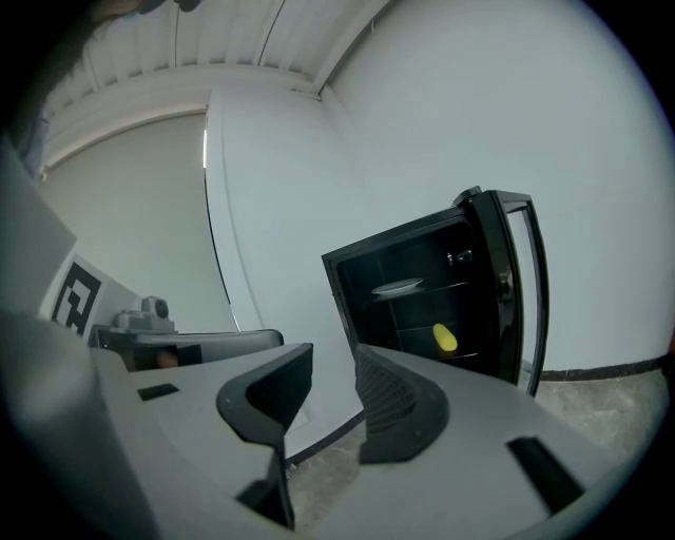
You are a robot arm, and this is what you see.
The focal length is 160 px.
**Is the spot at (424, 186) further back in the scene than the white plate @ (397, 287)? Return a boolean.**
True

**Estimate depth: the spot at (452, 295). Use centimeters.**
53.1 cm.

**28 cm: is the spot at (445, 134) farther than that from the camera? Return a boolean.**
True

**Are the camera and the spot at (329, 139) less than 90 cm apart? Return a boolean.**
False

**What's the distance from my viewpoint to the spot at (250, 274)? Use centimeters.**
67.9 cm.

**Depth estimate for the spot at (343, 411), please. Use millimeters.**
760 mm.

